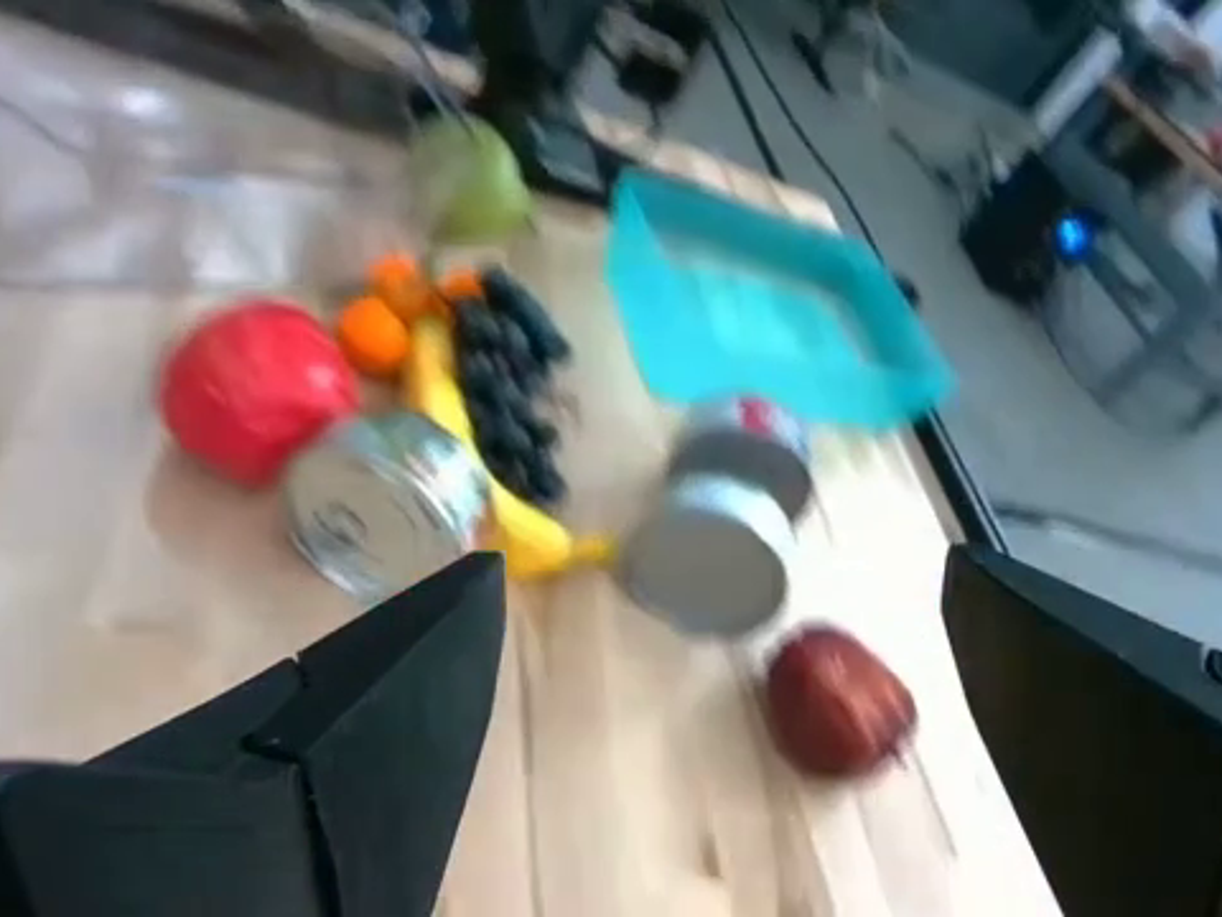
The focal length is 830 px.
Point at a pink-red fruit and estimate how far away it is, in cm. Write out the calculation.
Pixel: (250, 385)
Edges: (181, 447), (322, 325)
Size in the image = sqrt((322 - 181)^2 + (447 - 325)^2) = 186 px
Physical size: about 7.7 cm
Distance from the camera = focal length * physical size / size in the image = 830 * 7.7 / 186 = 34.4 cm
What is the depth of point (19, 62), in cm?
49.4
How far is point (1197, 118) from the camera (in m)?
3.197
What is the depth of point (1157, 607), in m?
2.376
